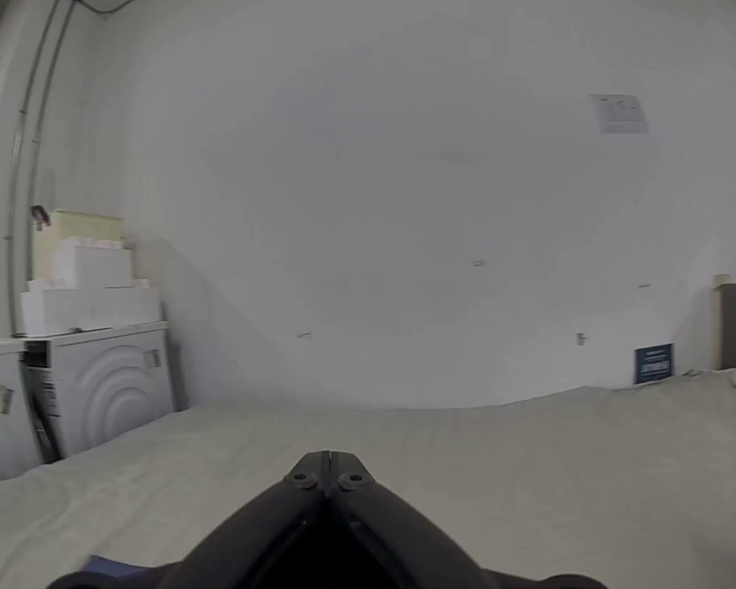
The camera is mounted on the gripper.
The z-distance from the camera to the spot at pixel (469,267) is 1177mm.
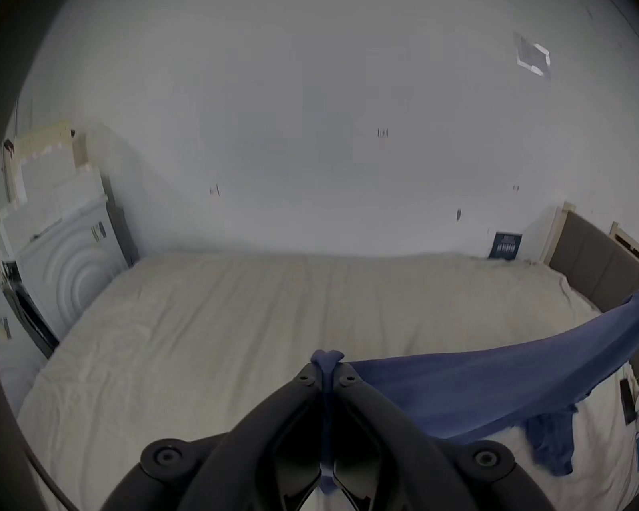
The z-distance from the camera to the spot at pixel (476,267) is 755mm.
